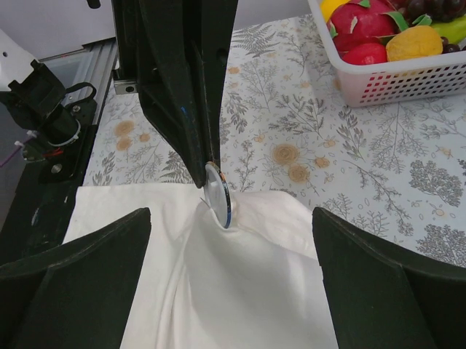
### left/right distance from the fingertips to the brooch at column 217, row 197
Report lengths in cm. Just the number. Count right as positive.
-0.8

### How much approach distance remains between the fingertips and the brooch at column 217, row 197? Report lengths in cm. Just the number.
2.0

